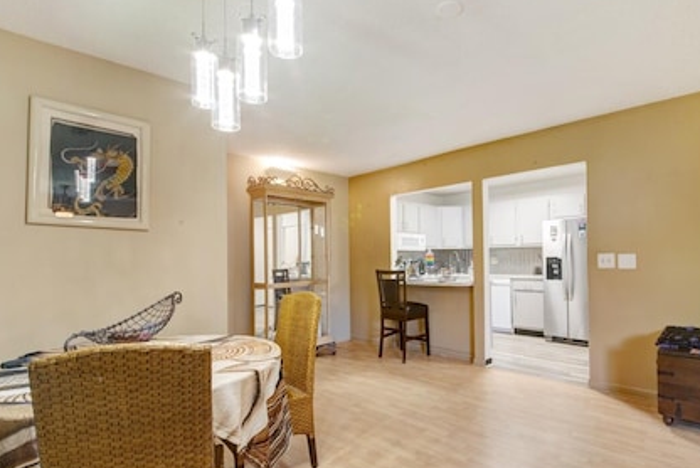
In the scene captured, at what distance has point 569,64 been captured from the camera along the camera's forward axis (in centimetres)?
247

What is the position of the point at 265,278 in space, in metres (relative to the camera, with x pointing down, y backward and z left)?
(0.54, -4.35, 0.95)

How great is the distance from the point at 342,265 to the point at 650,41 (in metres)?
4.23

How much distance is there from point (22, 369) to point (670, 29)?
3.60 metres

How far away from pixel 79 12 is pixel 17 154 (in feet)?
2.76

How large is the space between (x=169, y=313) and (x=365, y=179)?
3.89 metres

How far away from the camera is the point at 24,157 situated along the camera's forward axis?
2264mm

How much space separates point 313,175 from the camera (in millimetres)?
5379

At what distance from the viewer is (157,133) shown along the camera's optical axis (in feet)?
8.99

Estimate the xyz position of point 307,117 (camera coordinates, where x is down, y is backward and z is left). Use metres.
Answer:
(-1.03, -3.45, 0.36)

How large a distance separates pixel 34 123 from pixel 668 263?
453 centimetres

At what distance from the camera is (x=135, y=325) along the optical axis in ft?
6.88

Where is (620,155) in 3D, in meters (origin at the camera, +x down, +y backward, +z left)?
(-0.68, -3.19, -2.41)

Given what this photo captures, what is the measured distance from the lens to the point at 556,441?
2273 millimetres

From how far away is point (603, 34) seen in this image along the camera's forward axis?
2.13 m

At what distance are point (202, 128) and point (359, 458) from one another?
255cm

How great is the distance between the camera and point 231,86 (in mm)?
1922

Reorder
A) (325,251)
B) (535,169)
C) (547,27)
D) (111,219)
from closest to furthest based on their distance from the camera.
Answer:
(547,27)
(111,219)
(535,169)
(325,251)

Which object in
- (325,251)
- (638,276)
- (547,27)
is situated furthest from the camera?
(325,251)

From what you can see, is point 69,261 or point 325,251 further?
point 325,251

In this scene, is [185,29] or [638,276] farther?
[638,276]

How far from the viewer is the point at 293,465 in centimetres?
216

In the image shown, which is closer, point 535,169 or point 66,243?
point 66,243
